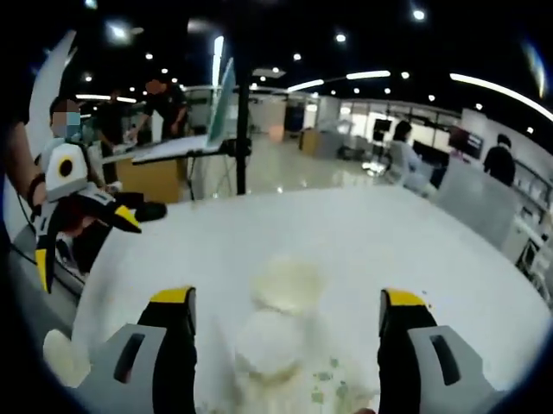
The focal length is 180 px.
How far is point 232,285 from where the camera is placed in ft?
0.825

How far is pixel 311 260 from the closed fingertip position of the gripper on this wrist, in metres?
0.199

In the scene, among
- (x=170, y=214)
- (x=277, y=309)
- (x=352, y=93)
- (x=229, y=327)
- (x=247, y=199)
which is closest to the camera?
(x=277, y=309)

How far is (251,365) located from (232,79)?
1.862 feet

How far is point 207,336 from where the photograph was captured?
0.169 meters

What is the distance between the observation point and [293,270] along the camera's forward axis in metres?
0.190

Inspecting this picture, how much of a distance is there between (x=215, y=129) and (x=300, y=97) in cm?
567.5

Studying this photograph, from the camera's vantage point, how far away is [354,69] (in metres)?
3.387

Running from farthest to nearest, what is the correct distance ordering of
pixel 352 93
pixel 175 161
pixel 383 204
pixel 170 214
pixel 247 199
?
1. pixel 352 93
2. pixel 175 161
3. pixel 383 204
4. pixel 247 199
5. pixel 170 214

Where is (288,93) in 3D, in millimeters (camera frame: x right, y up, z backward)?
(77, 3738, -5047)

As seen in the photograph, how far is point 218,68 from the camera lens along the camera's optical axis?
362.4 centimetres

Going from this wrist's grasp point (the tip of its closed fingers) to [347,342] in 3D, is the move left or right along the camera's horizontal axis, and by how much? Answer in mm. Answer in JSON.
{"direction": "right", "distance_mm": 67}

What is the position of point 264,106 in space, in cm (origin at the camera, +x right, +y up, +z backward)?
(-67.2, 332.4, -520.9)

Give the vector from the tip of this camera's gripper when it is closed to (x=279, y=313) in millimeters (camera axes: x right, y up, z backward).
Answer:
(-17, -32, -9)

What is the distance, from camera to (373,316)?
211 mm

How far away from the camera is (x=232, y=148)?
57.0 cm

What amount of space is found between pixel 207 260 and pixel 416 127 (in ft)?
18.589

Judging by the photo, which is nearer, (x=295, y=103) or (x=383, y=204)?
(x=383, y=204)

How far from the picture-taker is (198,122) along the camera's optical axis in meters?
4.850

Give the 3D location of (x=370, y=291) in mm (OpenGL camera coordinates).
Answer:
(138, -133, -256)

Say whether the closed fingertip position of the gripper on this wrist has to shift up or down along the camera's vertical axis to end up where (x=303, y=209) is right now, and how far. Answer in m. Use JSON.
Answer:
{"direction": "up", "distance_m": 0.057}

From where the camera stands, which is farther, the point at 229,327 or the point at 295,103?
the point at 295,103

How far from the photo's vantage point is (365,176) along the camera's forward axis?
13.093 ft

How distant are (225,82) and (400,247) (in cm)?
58.3

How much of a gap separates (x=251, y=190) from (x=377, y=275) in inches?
103.70

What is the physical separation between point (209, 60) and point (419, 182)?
5088 mm

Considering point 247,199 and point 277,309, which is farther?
point 247,199
